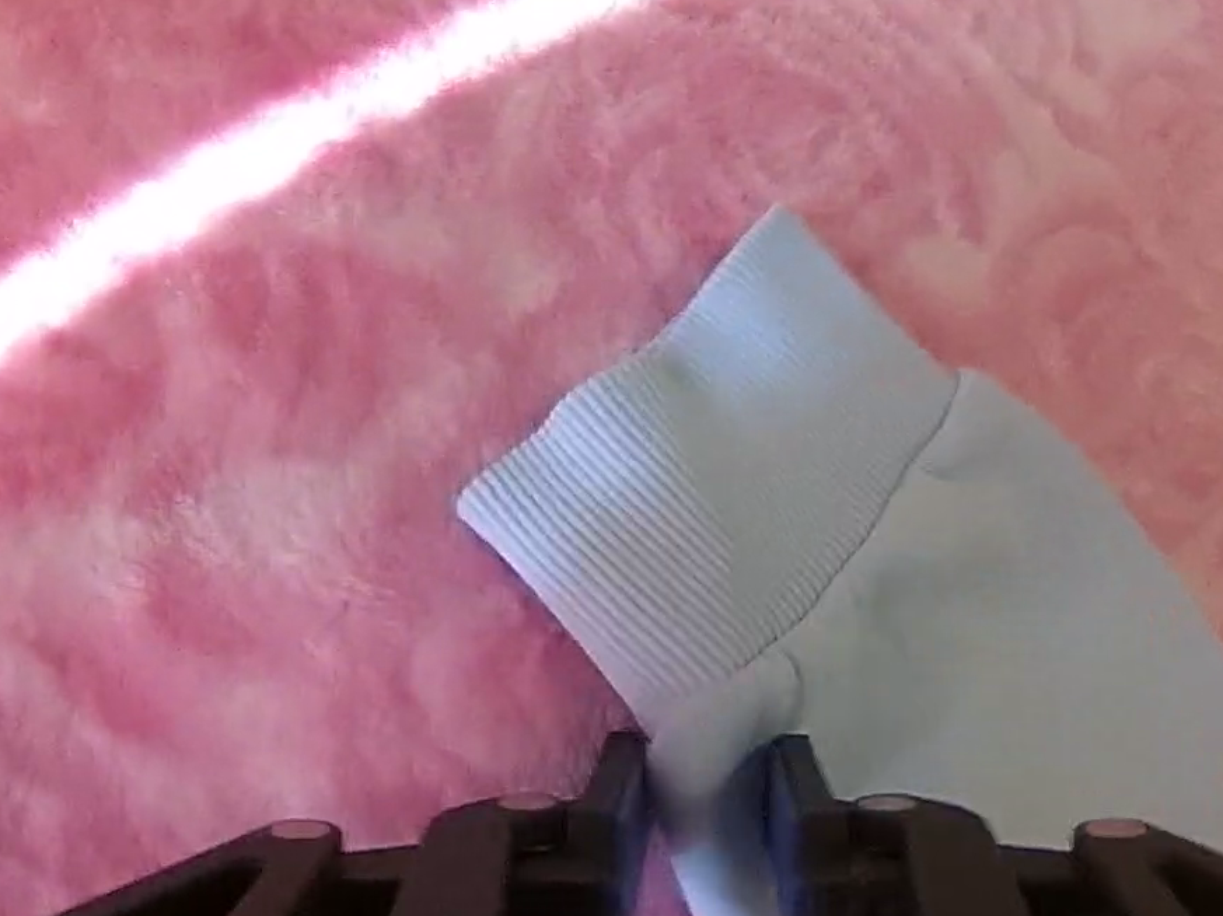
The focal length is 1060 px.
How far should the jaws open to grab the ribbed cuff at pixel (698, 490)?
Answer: about 5.1 centimetres
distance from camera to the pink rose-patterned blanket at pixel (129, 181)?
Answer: about 14.8 centimetres
